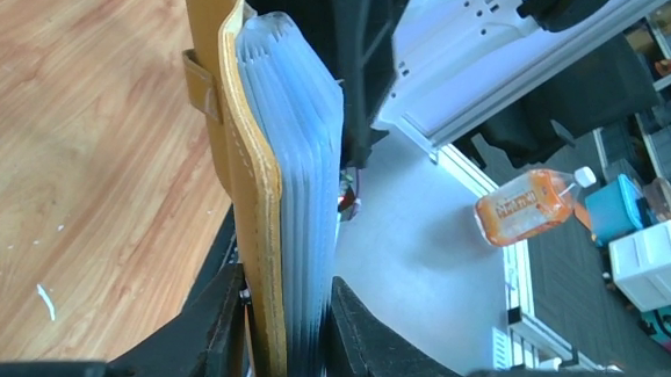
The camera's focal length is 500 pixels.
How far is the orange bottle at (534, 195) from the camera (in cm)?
85.6
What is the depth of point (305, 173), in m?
0.09
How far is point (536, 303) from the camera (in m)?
2.86
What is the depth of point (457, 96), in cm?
90.5
